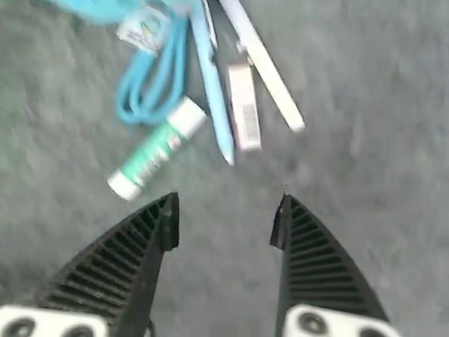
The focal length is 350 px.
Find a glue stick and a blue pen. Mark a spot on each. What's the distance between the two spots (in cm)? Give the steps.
Glue stick: pixel (128, 181), depth ~ 23.9 cm
Blue pen: pixel (198, 14), depth ~ 24.9 cm
Offset across the image ~ 12.5 cm
Depth offset = 24.9 - 23.9 = 1.0 cm
Straight-line distance = sqrt(offset across the image**2 + depth offset**2) = sqrt(12.5**2 + 1.0**2) = 12.5 cm
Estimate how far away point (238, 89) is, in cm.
24.8
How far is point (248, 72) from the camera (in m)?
0.25
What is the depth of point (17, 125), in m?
0.24
